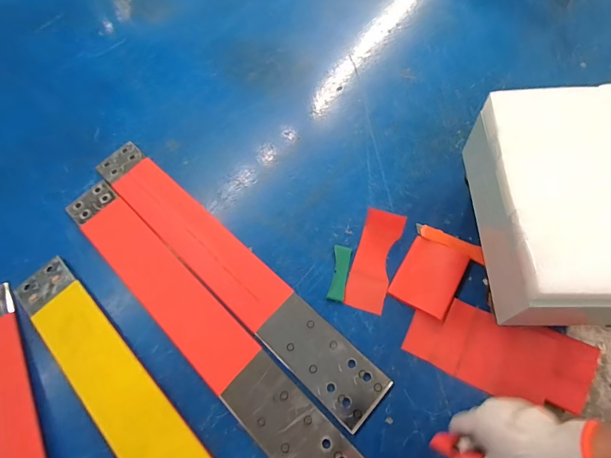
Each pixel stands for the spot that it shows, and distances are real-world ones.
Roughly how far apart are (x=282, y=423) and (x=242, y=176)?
45.9 cm

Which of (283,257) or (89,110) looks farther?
(89,110)

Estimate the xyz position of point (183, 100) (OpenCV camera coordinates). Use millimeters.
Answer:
(-289, -306, 852)

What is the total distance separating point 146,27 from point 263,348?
3.034ft

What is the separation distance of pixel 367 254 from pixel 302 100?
0.402m

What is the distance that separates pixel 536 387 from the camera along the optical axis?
20.48 inches

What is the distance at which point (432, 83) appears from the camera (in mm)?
813

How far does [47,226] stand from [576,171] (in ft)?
3.003

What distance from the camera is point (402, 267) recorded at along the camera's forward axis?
2.051 ft

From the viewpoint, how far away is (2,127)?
848 mm

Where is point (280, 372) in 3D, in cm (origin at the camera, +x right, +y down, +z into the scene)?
(-3.9, 22.6, 56.6)

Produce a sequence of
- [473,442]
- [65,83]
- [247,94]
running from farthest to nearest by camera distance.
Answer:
[65,83] > [247,94] > [473,442]

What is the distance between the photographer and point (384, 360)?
569mm

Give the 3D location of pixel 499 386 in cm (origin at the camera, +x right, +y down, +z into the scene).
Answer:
(29.1, 23.6, 53.3)

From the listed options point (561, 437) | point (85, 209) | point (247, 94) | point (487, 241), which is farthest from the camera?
point (247, 94)

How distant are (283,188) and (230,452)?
18.13 inches

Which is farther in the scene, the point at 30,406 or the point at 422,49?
the point at 422,49

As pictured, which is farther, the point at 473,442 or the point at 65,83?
the point at 65,83

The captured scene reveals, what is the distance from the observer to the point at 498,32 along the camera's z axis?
0.852 metres

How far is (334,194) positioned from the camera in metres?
0.706

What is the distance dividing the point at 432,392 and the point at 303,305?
0.783ft

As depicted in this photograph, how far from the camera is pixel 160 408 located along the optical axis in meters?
0.545

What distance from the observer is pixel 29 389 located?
581 millimetres
